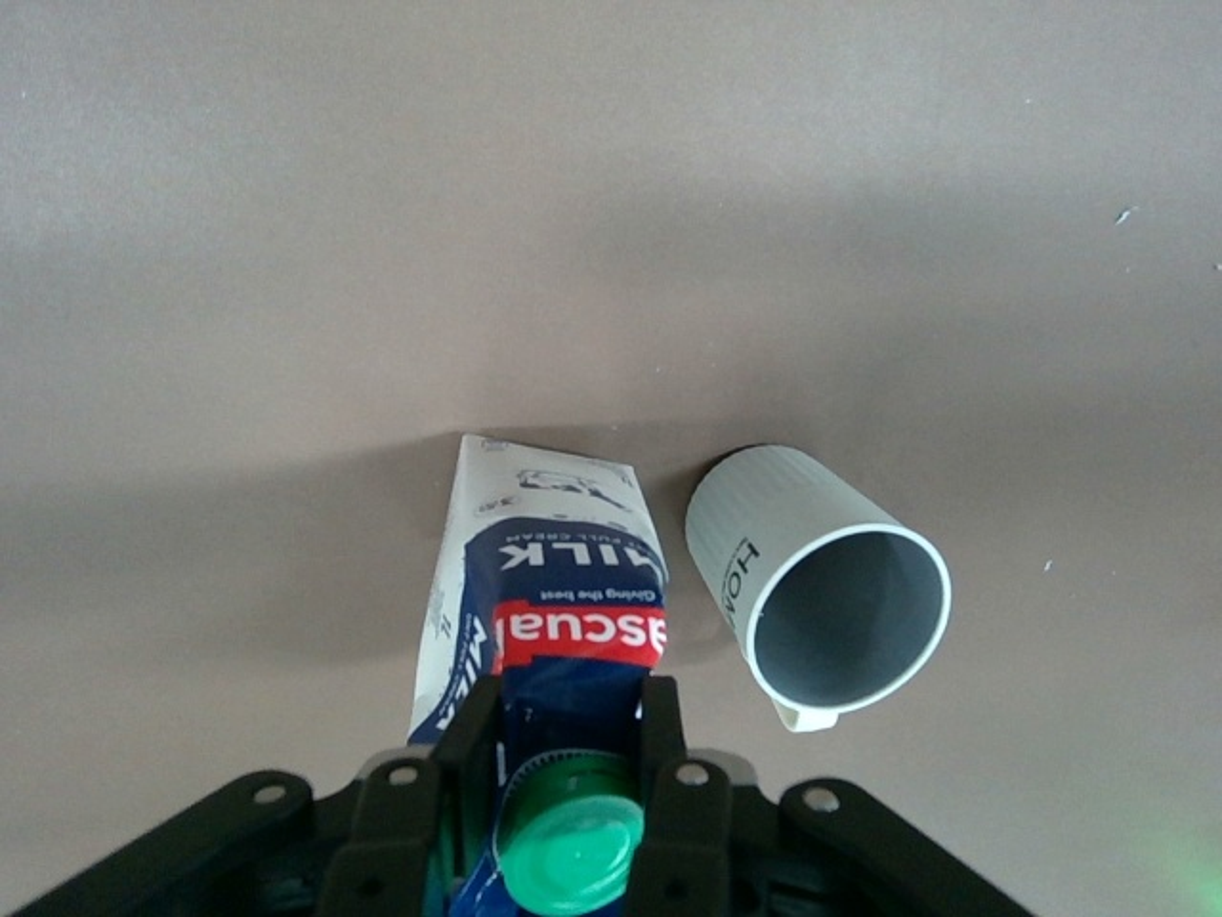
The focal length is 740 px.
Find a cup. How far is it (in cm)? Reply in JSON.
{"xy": [875, 619], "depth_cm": 31.8}
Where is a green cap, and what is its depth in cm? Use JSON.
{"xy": [569, 830], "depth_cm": 13.5}
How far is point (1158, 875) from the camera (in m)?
0.535
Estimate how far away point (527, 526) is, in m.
0.205
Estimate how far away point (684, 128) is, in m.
0.295
